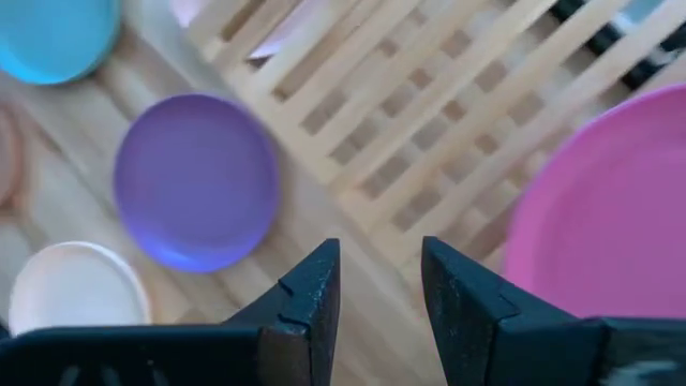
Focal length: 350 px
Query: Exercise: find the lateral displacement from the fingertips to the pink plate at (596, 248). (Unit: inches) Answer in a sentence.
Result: Measured sideways from the fingers, the position of the pink plate at (596, 248) is 5.0 inches right.
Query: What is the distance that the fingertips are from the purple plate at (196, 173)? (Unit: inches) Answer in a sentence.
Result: Distance from the claw tips to the purple plate at (196, 173) is estimated at 14.0 inches.
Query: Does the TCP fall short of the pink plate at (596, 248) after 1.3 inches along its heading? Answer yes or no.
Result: Yes.
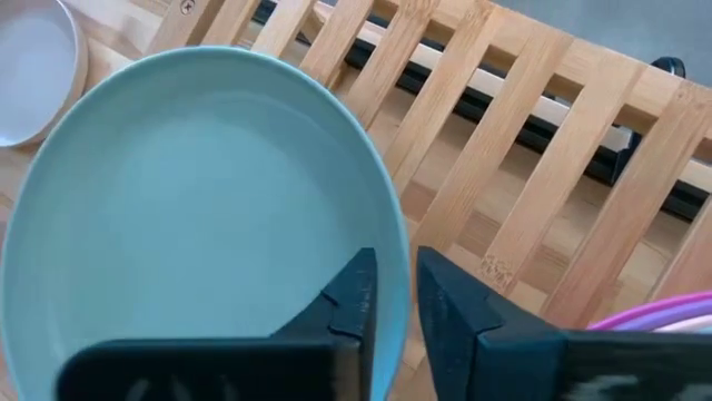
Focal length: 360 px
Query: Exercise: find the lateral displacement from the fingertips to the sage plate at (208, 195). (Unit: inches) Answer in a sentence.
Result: Measured sideways from the fingers, the position of the sage plate is 2.9 inches left.
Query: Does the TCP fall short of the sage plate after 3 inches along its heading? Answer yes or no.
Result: No.
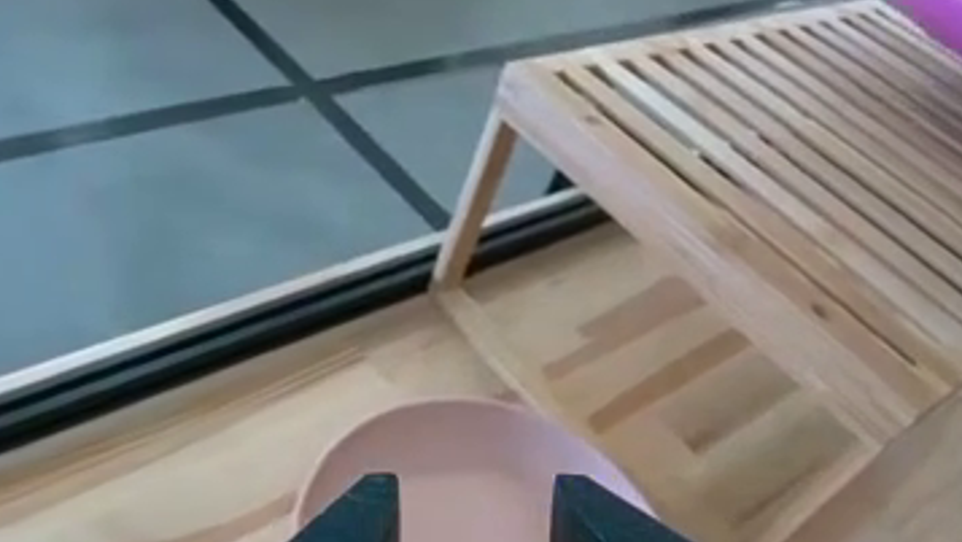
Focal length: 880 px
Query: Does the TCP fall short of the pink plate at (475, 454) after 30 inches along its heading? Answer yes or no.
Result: No.
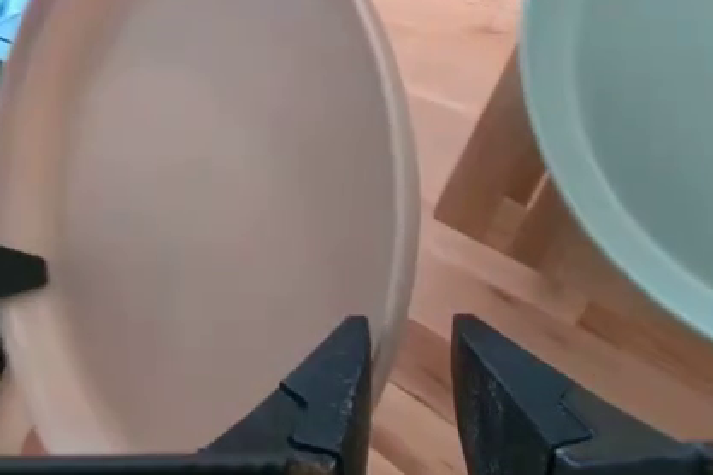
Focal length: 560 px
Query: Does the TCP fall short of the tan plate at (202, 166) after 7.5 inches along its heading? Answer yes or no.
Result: No.
